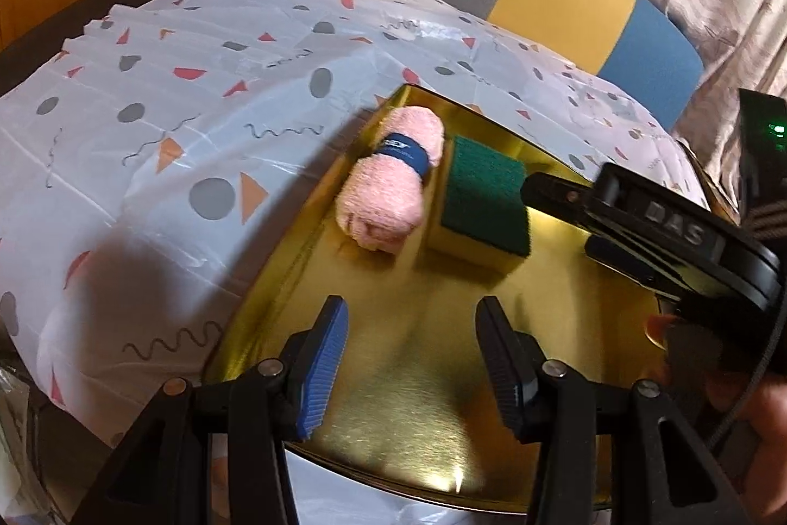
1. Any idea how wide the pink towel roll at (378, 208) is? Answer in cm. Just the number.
4.6
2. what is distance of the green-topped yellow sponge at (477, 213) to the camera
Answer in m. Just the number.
0.226
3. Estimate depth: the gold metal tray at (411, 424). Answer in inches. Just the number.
6.2
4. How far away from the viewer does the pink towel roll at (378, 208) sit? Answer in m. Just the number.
0.199
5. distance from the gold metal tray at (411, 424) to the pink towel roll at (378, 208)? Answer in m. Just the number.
0.127
